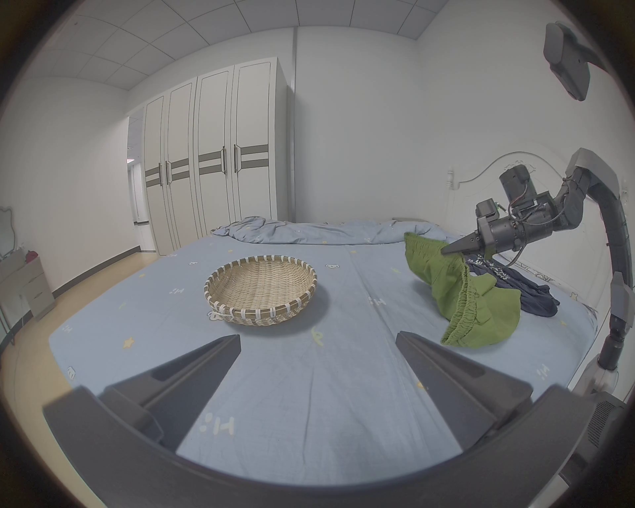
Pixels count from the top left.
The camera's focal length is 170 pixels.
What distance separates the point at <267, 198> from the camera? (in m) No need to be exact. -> 1.4 meters
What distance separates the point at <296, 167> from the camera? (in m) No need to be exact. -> 1.7 meters
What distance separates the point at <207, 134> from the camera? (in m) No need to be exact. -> 1.1 meters
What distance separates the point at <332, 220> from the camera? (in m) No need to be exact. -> 1.9 meters
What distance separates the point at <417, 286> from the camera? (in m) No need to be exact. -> 0.5 meters
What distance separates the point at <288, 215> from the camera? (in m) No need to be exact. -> 1.8 meters
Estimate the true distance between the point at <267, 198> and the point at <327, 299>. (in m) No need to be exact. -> 1.2 meters
